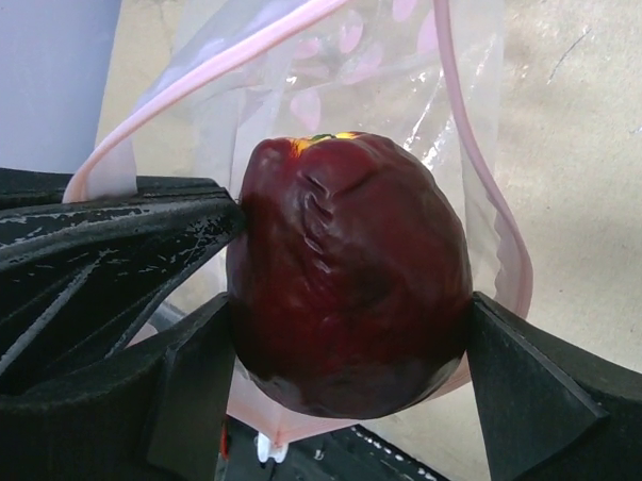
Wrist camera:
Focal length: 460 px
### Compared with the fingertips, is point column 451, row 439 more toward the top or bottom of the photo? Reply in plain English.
Point column 451, row 439 is closer to the bottom edge than the fingertips.

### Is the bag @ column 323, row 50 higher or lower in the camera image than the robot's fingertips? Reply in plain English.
In the camera image, the bag @ column 323, row 50 appears higher than the robot's fingertips.

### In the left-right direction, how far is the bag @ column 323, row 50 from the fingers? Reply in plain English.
Compared with the fingertips, the bag @ column 323, row 50 sits off to the side by 2.5 centimeters to the left.

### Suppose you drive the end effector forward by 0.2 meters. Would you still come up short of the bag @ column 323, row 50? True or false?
True

